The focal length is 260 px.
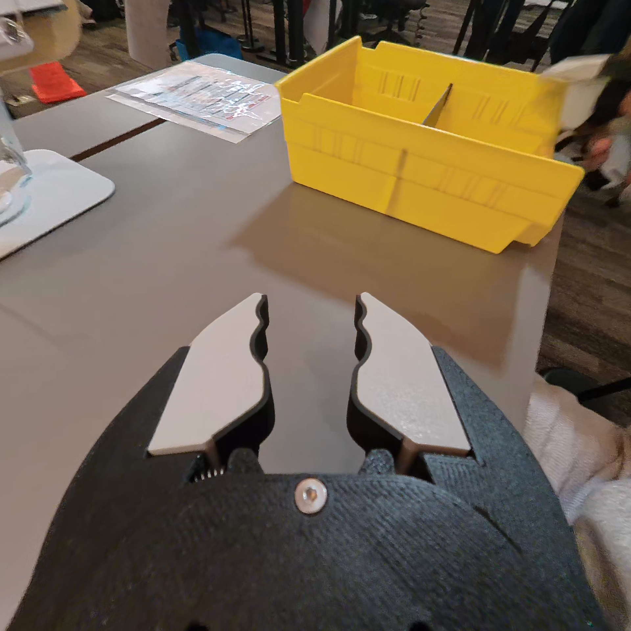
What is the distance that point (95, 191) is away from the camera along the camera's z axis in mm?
319

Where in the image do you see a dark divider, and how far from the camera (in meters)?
(437, 105), 0.319 meters

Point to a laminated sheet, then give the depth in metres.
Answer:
(198, 99), 0.474 metres

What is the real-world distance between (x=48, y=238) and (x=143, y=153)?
0.179 metres

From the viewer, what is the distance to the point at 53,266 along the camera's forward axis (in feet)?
0.860

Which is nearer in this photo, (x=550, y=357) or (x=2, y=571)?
(x=2, y=571)

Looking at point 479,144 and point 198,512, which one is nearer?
point 198,512

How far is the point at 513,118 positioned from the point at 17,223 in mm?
594

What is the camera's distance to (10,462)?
0.175m

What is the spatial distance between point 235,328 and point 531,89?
44.8 centimetres

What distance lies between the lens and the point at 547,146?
0.326 m

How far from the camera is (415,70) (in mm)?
351

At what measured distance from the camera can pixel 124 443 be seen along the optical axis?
0.063m

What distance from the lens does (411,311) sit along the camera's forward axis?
0.252m

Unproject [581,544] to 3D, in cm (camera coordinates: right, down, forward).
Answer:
(17.2, 14.8, 17.1)

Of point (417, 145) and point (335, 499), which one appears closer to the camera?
point (335, 499)

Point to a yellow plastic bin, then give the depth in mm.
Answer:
[427, 177], 260 mm

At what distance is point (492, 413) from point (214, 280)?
0.249m

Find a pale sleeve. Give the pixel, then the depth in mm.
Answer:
[573,444], 257 mm

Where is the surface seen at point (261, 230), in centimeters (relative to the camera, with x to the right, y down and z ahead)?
(-6.2, -9.7, 30.3)

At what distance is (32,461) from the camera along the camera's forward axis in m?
0.176

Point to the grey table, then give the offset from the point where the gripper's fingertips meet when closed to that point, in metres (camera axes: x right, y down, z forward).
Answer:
[171, 273], offset (-0.143, -0.033, 0.120)
